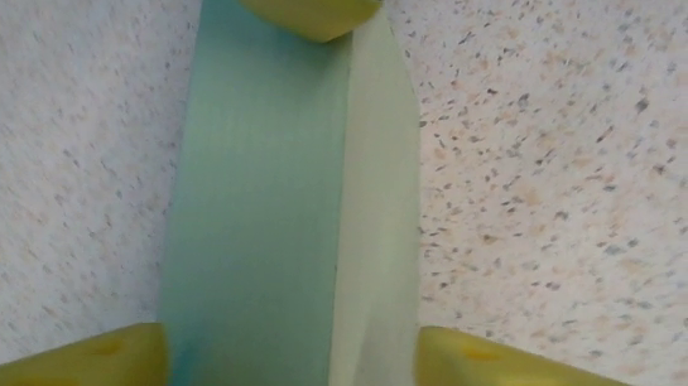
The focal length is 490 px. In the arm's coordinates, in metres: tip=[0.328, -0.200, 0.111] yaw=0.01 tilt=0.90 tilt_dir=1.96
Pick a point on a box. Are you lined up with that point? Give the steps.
Box: at (284, 247)
Going straight down, the gripper lands at: (290, 351)
Error right in the picture ≈ 0.001 m
Error up in the picture ≈ 0.019 m
Picture right, in the arm's axes = (cos(yaw), sin(yaw)) = (cos(0.01), sin(0.01)) = (1.000, 0.010)
Picture up, in the arm's axes = (-sin(yaw), cos(yaw)) = (-0.010, 1.000)
Move = error right · picture right + error up · picture up = 0.001 · (1.000, 0.010) + 0.019 · (-0.010, 1.000) = (0.001, 0.019) m
New position = tip + move = (0.328, -0.200) + (0.001, 0.019) = (0.329, -0.181) m
Length of the move = √(0.001² + 0.019²) = 0.019 m
Lined up (within 0.02 m)? 0.019 < 0.02, so yes
